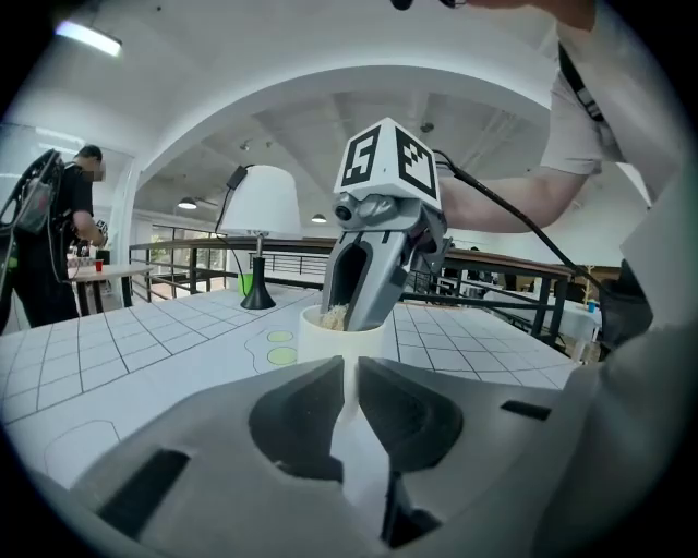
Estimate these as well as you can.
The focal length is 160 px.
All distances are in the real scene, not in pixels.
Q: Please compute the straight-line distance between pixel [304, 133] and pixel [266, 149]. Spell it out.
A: One hundred ten centimetres
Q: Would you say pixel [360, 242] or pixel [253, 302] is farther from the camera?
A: Pixel [253, 302]
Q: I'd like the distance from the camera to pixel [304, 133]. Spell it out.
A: Two hundred eighty-one centimetres
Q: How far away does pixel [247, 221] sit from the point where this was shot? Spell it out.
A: Thirty-two centimetres
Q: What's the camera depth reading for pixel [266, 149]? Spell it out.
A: Three hundred fourteen centimetres
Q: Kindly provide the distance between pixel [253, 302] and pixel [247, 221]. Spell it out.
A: Twenty-one centimetres
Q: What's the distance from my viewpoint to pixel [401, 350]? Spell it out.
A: Twenty-eight centimetres
